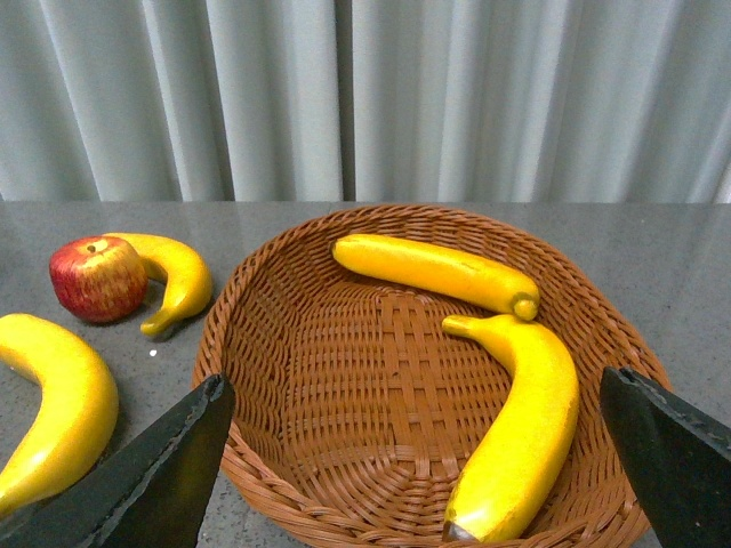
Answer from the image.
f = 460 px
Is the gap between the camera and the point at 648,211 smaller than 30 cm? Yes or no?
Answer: No
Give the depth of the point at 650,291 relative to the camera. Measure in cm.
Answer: Approximately 43.5 cm
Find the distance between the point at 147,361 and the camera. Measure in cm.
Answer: Approximately 34.8 cm
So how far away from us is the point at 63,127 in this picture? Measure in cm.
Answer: Approximately 63.2 cm
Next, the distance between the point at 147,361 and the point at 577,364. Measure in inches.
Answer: Approximately 12.2 in
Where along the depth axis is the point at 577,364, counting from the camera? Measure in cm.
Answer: Approximately 29.6 cm
